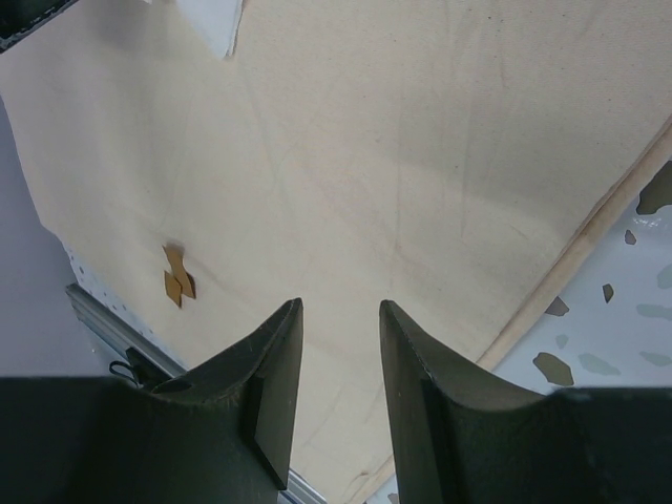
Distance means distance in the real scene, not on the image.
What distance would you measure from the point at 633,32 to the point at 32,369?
925 millimetres

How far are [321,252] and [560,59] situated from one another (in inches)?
6.53

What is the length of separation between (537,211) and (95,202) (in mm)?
469

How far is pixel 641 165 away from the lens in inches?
5.58

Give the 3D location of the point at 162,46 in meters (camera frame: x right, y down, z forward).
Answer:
(-0.121, -0.141, 0.271)

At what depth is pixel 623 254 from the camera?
0.162 metres

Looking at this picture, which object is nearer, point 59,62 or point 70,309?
point 59,62

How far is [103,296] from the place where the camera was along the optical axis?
0.622 metres

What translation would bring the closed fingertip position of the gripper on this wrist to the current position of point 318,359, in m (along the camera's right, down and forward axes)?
(-0.019, 0.061, 0.174)

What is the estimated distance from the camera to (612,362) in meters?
0.184

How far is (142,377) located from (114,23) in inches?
19.31

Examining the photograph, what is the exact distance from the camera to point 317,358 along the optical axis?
1.063 ft

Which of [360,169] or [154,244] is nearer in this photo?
[360,169]

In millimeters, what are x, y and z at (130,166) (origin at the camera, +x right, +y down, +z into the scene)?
(-195, -84, 375)

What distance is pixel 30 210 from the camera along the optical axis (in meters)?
0.625

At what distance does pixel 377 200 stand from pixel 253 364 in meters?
0.148

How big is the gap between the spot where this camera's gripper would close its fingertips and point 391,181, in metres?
0.086

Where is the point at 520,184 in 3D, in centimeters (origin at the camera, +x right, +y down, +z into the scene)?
(7.3, -3.1, 17.0)

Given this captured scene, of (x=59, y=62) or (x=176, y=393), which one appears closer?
(x=176, y=393)

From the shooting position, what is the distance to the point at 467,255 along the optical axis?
0.200 metres

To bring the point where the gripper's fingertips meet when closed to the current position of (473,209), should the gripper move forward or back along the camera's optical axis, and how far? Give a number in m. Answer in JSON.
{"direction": "forward", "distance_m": 0.039}

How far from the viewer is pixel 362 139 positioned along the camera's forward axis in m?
0.208

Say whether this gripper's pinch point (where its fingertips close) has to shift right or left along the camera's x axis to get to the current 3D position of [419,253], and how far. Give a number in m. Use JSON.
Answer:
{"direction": "right", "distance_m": 0.041}

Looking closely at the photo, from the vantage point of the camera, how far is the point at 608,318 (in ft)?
0.580

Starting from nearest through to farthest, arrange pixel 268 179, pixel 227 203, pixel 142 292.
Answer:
pixel 268 179
pixel 227 203
pixel 142 292

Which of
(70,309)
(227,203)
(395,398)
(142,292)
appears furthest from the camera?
(70,309)

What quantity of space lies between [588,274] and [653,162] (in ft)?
0.172
